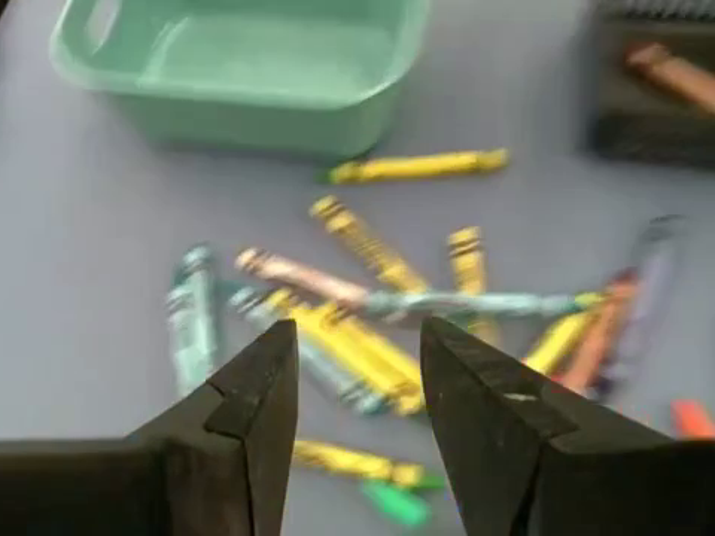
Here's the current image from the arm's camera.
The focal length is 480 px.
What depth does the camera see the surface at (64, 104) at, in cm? 26.0 centimeters
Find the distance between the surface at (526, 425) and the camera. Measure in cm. 6.5 centimeters
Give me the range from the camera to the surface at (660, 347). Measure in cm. 21.3 centimeters
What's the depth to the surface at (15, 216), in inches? 9.3 inches
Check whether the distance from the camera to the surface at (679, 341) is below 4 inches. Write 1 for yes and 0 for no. 0
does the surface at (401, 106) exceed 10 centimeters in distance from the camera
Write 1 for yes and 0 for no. 1
